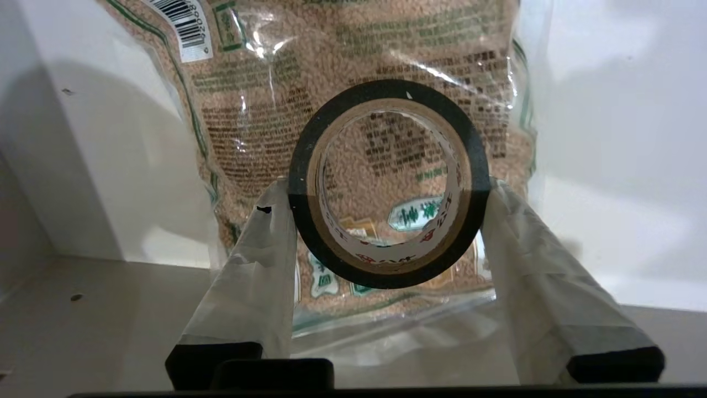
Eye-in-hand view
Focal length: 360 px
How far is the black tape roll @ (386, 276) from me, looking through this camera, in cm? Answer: Approximately 15.2 centimeters
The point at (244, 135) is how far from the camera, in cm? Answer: Approximately 19.6 centimeters
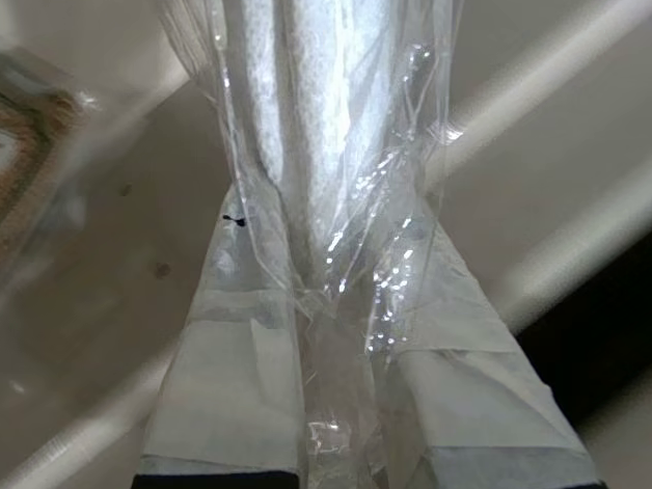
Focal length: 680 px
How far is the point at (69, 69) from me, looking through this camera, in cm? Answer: Approximately 33.1 centimeters
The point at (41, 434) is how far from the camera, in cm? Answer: Approximately 25.9 centimeters
